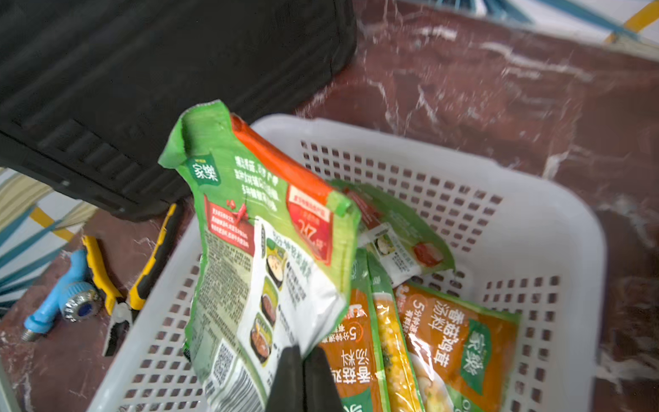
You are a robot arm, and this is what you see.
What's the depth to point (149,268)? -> Close to 325 mm.
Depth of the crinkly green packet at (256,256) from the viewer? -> The crinkly green packet at (256,256) sits about 127 mm away.
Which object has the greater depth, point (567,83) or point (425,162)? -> Point (567,83) is the farther one.
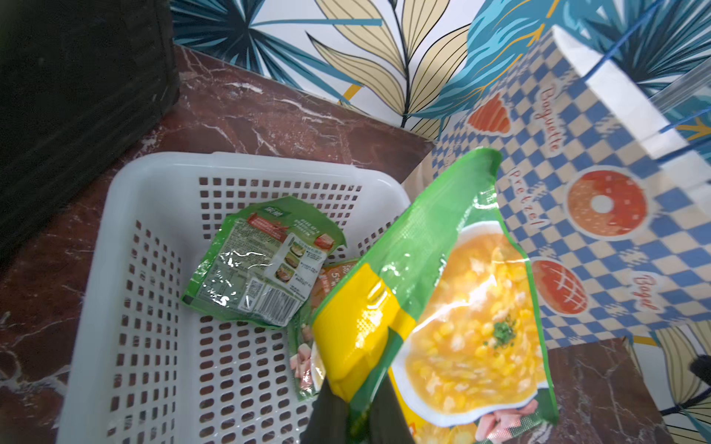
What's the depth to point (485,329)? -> Close to 109 mm.
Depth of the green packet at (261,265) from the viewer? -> The green packet at (261,265) sits about 254 mm away.
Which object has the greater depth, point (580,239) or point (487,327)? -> Point (580,239) is the farther one.
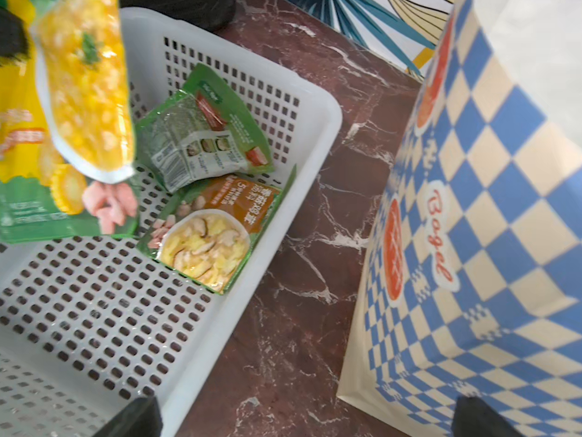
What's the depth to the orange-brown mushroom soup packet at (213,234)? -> Close to 318 mm.
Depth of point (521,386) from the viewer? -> Point (521,386) sits about 110 mm away.
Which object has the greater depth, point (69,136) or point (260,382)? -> Point (260,382) is the farther one.
